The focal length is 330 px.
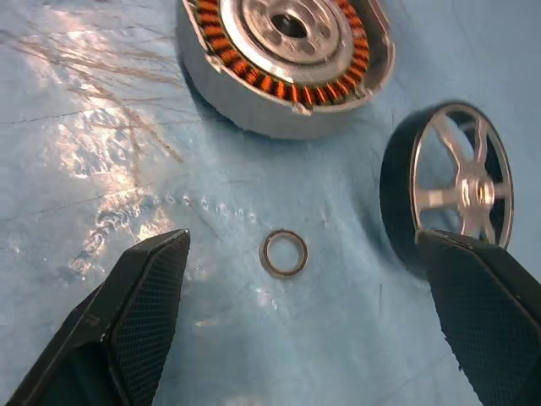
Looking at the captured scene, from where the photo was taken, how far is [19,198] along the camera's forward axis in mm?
109

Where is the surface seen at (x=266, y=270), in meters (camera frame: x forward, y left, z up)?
(0.137, 0.000, -0.027)

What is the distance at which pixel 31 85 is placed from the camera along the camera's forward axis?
119 mm

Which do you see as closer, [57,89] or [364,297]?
[57,89]

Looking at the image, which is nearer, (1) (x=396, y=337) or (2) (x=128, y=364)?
(2) (x=128, y=364)

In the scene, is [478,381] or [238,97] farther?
[238,97]

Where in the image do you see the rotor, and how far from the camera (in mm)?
(456,186), 147 mm

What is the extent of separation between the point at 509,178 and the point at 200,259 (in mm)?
156

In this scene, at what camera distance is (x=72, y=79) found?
12.5 cm

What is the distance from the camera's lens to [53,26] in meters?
0.128

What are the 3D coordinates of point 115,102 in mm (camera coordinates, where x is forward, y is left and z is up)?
(129, 59, 40)

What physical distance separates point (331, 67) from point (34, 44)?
0.382 feet

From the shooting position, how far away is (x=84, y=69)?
0.128m

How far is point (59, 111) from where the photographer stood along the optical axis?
0.120 metres

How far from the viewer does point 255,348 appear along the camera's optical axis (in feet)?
0.418

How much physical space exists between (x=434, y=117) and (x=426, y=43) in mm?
115

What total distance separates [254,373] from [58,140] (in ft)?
0.363

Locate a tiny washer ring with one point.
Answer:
(284, 254)

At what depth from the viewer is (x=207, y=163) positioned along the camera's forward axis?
13.8cm
